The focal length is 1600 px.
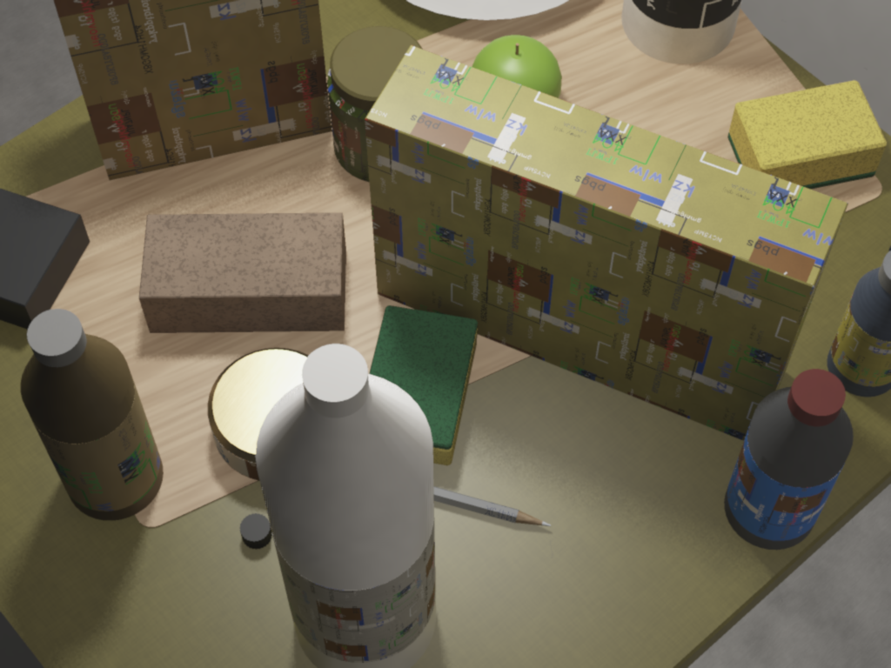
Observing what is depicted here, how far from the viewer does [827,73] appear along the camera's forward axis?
5.823ft

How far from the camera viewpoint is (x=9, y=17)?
2.201 meters

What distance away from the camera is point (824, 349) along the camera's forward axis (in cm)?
109.1

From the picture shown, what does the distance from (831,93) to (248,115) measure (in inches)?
16.44

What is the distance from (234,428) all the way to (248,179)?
0.223 metres

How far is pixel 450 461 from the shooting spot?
103.9 cm

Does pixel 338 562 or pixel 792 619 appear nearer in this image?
pixel 338 562

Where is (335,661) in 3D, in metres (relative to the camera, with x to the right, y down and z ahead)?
(-0.065, 0.193, 0.945)

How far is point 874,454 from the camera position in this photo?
3.447 ft

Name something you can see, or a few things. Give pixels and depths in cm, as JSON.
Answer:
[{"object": "cap", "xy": [256, 531], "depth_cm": 101.0}, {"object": "box", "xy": [244, 272], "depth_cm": 106.5}]

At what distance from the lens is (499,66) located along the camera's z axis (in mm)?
1138

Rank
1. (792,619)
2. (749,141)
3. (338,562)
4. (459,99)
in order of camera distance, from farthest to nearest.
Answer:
1. (792,619)
2. (749,141)
3. (459,99)
4. (338,562)

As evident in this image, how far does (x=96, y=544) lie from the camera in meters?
1.019

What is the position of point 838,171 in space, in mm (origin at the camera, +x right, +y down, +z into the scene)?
(280, -116, 1144)

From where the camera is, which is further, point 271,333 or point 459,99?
point 271,333

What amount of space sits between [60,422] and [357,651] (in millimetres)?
214

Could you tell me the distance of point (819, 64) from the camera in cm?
177.8

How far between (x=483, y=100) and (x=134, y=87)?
0.271 metres
